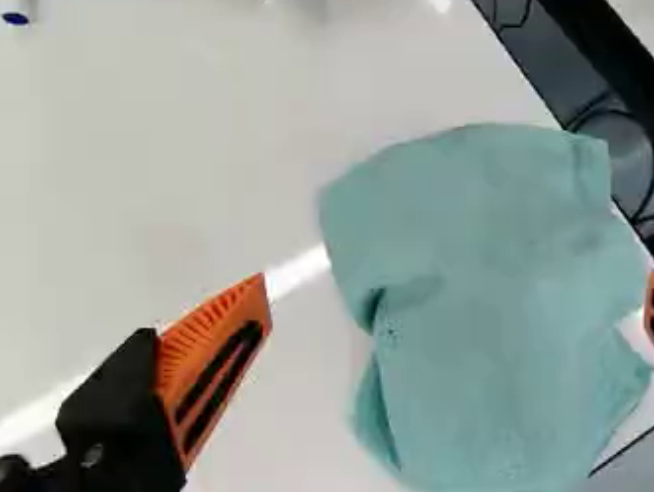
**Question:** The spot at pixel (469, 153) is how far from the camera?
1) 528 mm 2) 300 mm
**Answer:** 2) 300 mm

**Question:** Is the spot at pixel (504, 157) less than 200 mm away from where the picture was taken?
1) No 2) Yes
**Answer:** 1) No

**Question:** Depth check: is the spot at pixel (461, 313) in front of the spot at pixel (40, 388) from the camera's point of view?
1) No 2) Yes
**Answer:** 2) Yes

